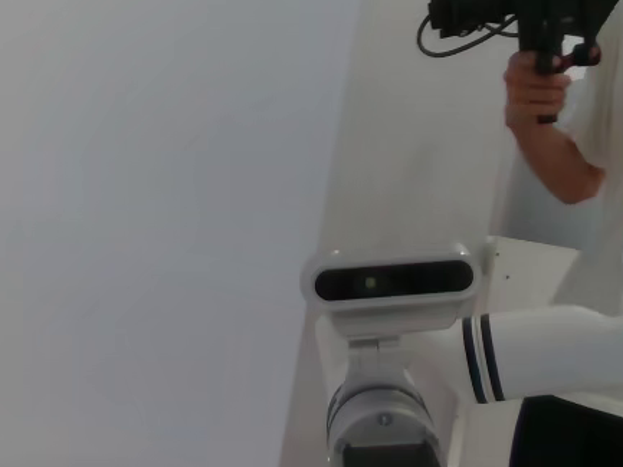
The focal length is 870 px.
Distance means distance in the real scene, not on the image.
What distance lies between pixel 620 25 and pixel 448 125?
26.42 inches

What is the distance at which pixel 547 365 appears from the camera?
23.97 inches

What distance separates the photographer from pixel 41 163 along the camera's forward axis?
0.89 meters

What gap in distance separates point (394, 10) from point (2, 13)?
1.12m

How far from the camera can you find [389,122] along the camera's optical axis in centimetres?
186.3

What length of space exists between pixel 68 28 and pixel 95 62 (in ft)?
0.14

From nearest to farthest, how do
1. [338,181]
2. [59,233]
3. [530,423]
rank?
[59,233]
[530,423]
[338,181]

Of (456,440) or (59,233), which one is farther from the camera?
(456,440)

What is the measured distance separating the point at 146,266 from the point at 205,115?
170 millimetres

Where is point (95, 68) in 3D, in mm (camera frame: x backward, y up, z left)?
(-896, 170, 222)

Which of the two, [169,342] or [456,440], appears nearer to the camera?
[169,342]

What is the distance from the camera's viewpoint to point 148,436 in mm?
914

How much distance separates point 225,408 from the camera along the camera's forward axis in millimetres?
924

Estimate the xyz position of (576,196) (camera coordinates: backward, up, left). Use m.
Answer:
(-1.250, 0.053, -0.373)

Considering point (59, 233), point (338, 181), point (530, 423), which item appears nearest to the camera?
point (59, 233)

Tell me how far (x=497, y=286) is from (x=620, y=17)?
2.723ft

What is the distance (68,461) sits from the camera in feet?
2.97

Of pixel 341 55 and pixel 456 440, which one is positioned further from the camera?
pixel 456 440

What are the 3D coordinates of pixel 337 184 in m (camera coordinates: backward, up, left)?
(-1.851, 0.104, -0.055)

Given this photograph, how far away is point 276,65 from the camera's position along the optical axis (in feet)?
3.01

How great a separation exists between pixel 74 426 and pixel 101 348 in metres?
0.08

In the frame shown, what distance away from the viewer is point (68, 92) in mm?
893

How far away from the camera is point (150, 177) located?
2.975 feet
